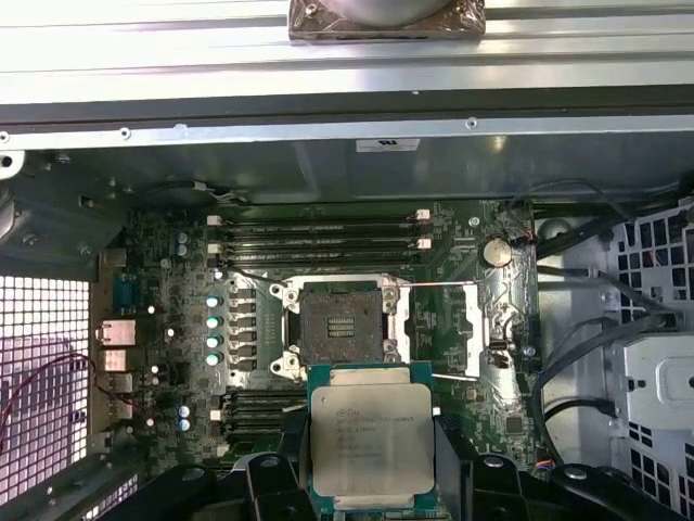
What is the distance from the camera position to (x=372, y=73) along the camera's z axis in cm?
33.8

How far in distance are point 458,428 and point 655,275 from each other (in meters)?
0.221

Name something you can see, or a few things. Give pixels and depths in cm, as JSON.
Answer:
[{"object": "square socket", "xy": [338, 327], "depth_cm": 30.8}, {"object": "chip", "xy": [371, 440], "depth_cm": 15.2}]

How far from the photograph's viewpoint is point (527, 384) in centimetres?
30.6

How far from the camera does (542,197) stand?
12.44 inches

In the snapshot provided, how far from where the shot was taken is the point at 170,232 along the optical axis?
0.320 metres

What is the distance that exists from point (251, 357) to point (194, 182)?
12.8 centimetres

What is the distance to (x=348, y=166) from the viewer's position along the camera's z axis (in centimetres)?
23.9

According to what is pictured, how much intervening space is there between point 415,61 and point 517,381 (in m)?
0.257

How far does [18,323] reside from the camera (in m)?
0.221

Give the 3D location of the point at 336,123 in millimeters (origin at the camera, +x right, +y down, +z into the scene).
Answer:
(-3, -56, 170)

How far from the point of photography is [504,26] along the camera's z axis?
1.118 ft

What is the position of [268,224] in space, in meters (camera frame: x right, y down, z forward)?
(-0.056, -0.030, 0.318)

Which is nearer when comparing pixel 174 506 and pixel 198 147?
pixel 174 506

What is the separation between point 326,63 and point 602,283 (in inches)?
10.75

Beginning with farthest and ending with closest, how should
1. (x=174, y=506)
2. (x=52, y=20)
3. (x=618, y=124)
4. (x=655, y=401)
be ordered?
1. (x=52, y=20)
2. (x=655, y=401)
3. (x=618, y=124)
4. (x=174, y=506)

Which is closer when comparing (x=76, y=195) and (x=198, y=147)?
(x=198, y=147)

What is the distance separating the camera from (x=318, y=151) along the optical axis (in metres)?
0.212
